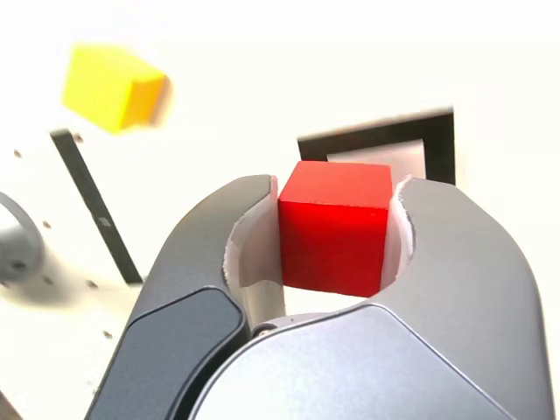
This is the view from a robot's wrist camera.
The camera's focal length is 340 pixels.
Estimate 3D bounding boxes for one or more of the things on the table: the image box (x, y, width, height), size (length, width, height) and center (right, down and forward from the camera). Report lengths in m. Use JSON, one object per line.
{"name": "yellow cube", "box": [63, 46, 103, 87], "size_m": [0.042, 0.040, 0.041], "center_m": [-0.102, -0.079, 0.216]}

